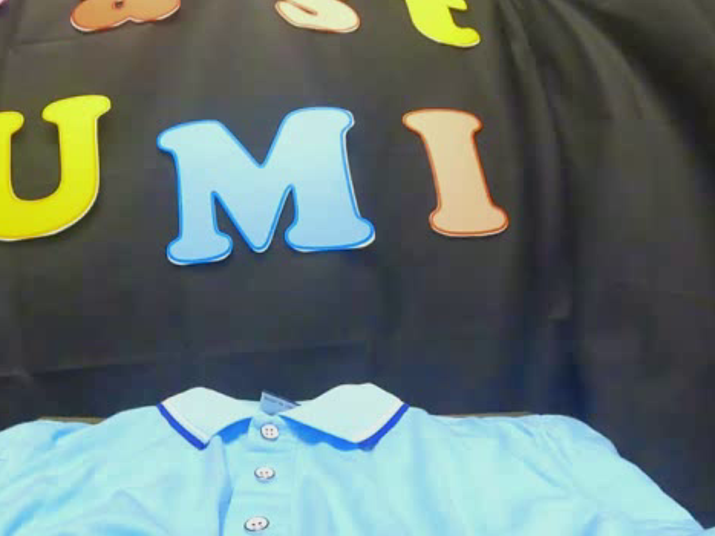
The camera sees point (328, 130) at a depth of 35 inches.
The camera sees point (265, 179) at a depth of 33 inches.
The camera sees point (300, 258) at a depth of 33 inches.
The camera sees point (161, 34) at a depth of 33 inches.
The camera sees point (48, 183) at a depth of 30 inches.
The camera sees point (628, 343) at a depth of 33 inches.
